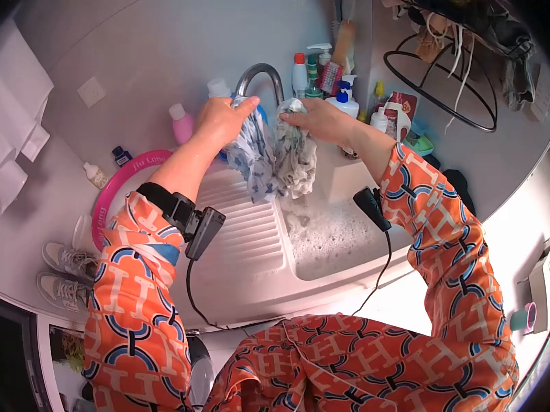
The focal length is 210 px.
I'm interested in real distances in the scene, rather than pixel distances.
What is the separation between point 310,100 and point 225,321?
0.460 meters

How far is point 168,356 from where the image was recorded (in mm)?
139

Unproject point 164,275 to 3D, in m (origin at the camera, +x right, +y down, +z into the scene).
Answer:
(-0.109, 0.069, 0.181)

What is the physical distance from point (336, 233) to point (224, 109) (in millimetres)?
481

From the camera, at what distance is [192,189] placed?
22.4 cm

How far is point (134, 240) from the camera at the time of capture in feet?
0.534

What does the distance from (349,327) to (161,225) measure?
0.287 m

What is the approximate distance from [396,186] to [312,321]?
10.04 inches

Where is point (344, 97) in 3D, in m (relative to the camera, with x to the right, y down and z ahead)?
(0.178, -0.276, 0.466)

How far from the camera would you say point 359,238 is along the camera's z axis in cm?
59.1

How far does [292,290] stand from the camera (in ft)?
1.434

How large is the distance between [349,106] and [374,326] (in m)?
0.515

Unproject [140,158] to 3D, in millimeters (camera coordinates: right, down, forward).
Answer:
(-461, -167, 606)

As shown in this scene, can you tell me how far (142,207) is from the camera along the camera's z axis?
17.7 centimetres

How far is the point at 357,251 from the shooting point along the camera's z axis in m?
0.571

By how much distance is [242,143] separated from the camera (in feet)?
1.070

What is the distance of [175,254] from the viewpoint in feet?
0.689
